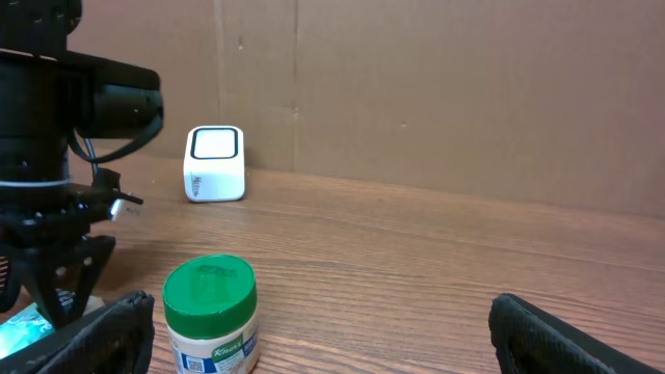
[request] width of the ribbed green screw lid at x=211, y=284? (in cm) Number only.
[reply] 6.3
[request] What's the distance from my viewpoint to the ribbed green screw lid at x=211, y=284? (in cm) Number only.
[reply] 24.7
